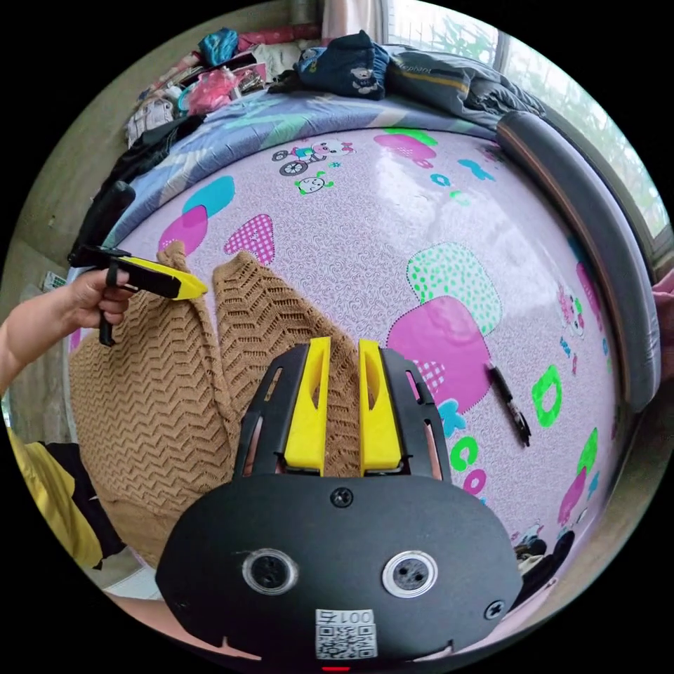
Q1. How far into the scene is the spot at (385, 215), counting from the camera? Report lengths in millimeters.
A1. About 232 millimeters.

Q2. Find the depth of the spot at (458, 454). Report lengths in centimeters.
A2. About 18.0 centimeters.

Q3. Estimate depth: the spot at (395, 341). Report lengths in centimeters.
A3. About 20.4 centimeters.

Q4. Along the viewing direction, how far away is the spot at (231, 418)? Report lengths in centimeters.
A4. About 18.0 centimeters.

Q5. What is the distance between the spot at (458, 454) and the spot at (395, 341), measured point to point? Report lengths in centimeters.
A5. About 15.1 centimeters.

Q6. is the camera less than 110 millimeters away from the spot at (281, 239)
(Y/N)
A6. N.

